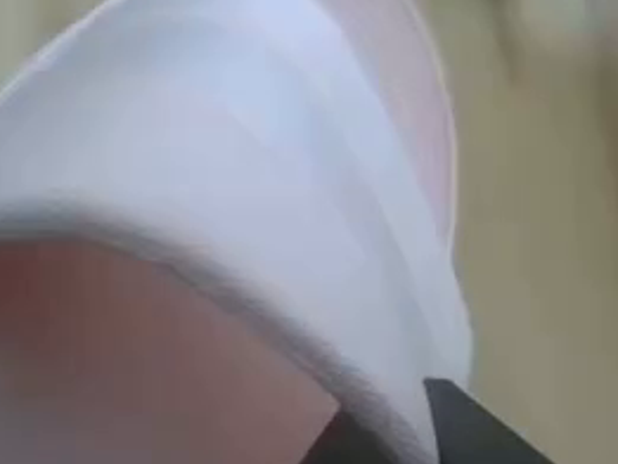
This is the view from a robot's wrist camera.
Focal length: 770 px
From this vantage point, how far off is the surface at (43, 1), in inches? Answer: 12.1 in
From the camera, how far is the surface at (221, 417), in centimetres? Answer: 14.6 cm
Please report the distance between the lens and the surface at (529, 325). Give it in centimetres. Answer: 30.3 cm
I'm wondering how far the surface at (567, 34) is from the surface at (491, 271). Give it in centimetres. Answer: 14.8 cm
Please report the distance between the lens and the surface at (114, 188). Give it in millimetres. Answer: 97 mm
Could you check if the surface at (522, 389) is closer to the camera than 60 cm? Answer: yes
